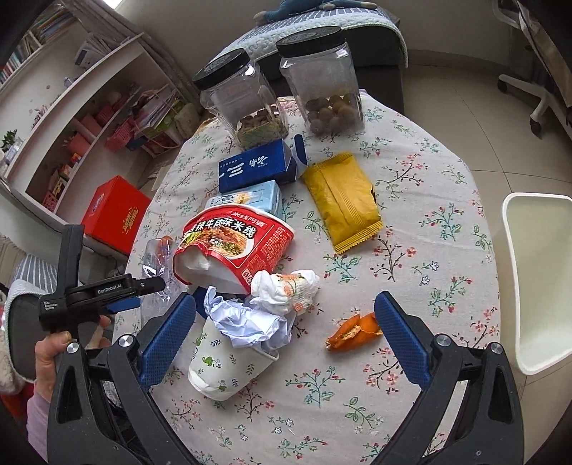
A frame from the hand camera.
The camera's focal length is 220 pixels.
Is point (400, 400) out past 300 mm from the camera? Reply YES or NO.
NO.

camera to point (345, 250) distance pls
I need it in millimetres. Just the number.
229

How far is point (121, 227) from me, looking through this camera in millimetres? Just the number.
690

